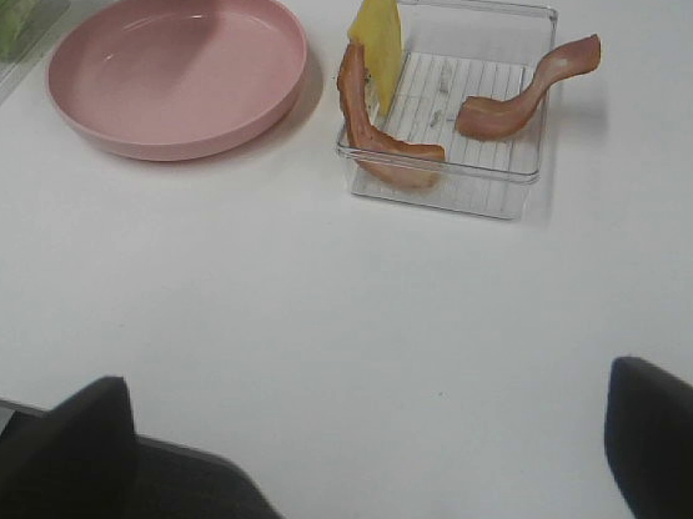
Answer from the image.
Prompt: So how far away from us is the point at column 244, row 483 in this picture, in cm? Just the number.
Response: 32.6

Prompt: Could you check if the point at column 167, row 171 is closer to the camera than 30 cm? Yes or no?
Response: No.

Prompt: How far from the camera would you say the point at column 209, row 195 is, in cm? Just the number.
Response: 44.5

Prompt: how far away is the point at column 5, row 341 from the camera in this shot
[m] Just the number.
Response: 0.383

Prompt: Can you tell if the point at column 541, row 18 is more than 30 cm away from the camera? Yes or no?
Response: Yes.

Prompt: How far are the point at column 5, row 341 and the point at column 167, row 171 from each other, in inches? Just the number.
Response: 6.1

